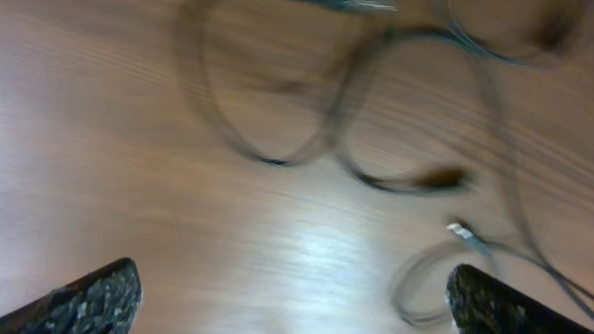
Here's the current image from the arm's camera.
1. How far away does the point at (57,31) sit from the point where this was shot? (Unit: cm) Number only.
15.6
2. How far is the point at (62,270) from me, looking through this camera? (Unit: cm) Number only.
22.2
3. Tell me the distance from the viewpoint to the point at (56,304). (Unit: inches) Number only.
2.6
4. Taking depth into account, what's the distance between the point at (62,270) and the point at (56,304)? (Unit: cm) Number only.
19.6
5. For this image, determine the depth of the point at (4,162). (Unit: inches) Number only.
7.1
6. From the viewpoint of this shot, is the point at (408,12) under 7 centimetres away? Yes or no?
No
